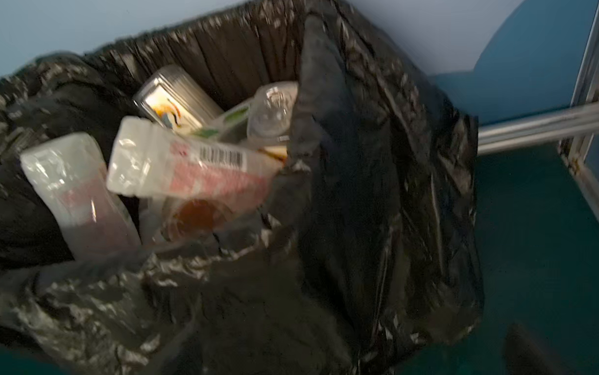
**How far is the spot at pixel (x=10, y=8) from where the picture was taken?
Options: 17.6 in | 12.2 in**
17.6 in

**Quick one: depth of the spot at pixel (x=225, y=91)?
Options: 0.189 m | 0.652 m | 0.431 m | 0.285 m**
0.431 m

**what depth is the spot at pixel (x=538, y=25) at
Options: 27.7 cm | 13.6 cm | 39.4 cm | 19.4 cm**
39.4 cm

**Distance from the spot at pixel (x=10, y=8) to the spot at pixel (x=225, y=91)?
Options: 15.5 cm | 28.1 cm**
28.1 cm

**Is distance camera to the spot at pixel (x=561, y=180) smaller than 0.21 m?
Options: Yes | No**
No

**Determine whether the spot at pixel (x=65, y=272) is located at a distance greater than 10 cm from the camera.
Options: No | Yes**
Yes

